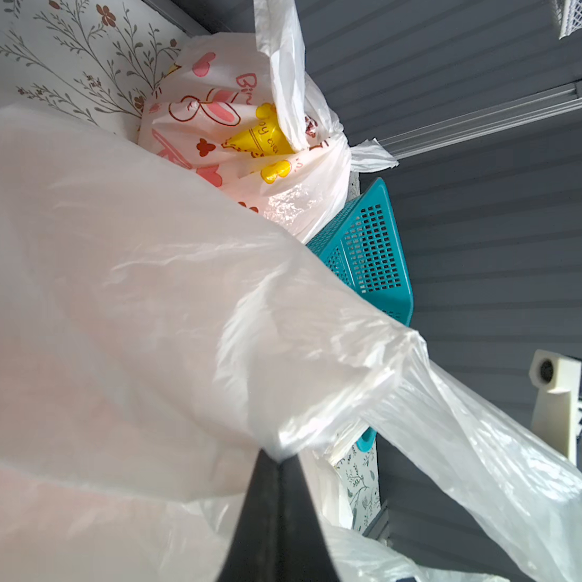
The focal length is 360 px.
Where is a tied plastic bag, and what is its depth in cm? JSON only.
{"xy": [241, 121], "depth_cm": 32.4}
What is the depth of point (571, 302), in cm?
61.7
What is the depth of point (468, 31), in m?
0.496
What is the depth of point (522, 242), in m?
0.665
